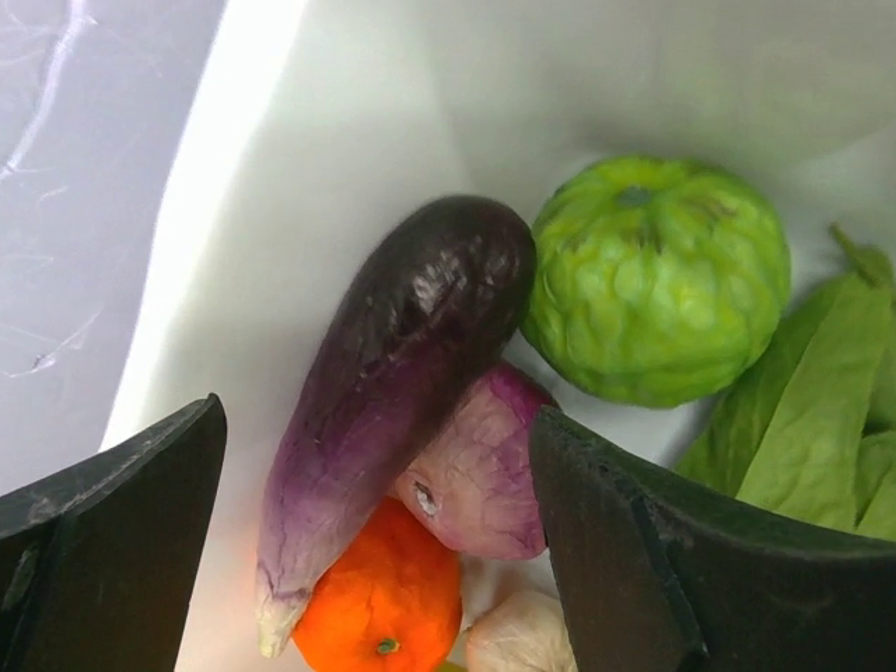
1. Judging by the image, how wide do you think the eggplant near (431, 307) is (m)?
0.039 m
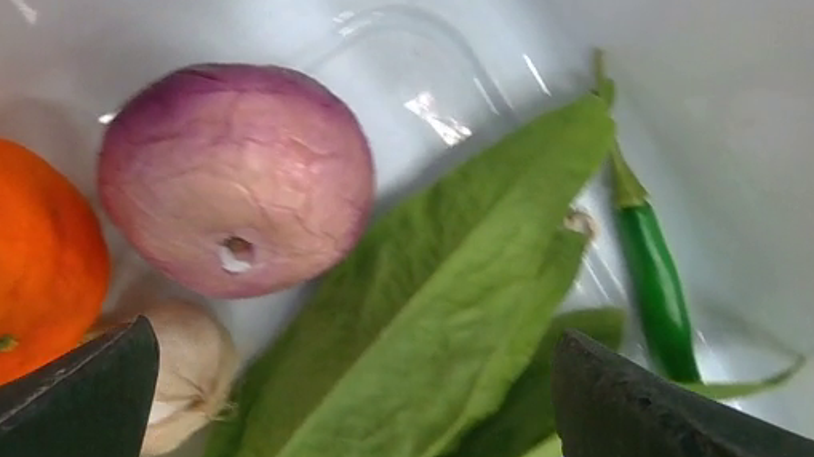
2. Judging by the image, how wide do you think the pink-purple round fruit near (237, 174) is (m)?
0.072 m
